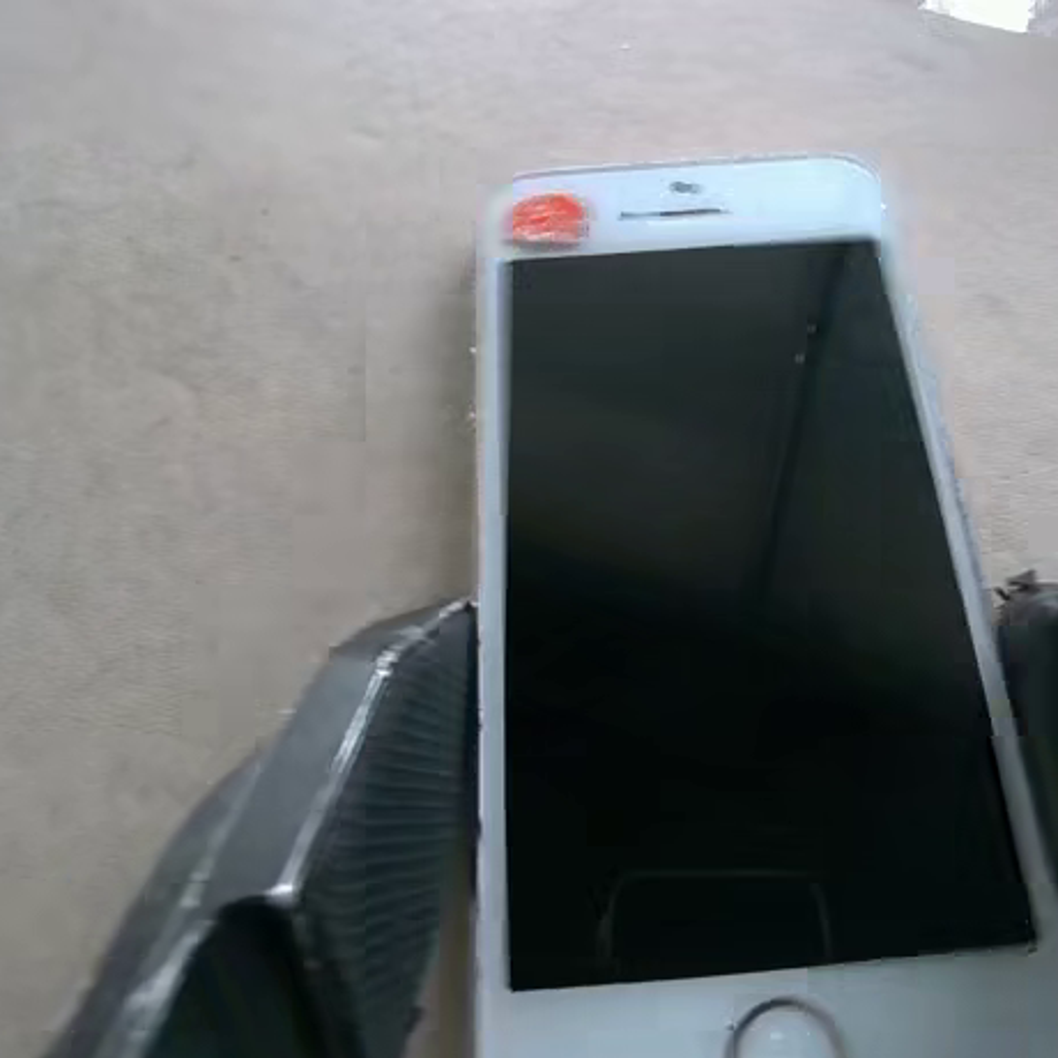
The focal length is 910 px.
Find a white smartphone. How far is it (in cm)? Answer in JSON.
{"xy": [764, 884], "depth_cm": 8.6}
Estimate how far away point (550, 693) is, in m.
0.092
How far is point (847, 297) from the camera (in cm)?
11.8
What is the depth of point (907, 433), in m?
0.107
